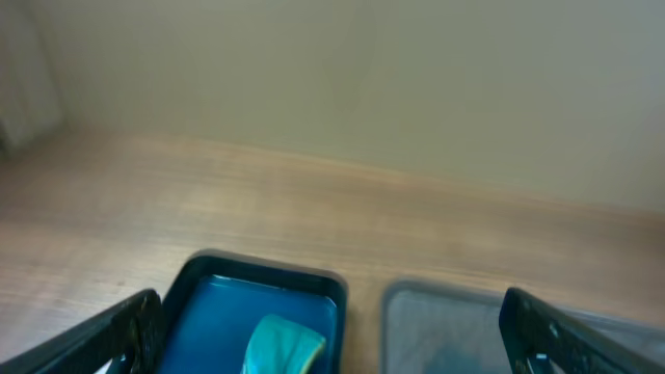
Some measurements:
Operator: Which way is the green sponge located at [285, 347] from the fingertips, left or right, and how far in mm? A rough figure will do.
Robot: Left: 46 millimeters.
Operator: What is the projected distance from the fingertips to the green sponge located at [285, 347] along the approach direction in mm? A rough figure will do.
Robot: 150 millimeters.
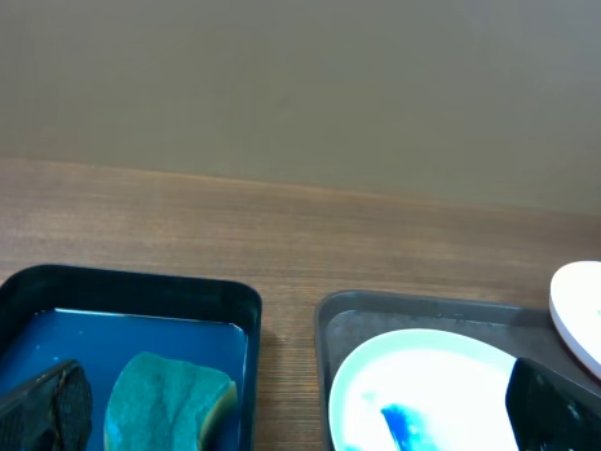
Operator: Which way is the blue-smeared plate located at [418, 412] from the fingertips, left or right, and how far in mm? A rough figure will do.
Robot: Right: 84 millimeters.
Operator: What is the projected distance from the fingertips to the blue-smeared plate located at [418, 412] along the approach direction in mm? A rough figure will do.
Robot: 140 millimeters.
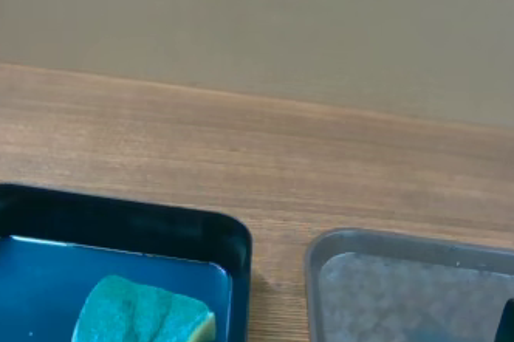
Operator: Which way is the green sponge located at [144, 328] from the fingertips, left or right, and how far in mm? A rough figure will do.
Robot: Left: 53 millimeters.
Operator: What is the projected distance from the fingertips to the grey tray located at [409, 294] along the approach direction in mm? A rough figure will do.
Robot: 205 millimeters.
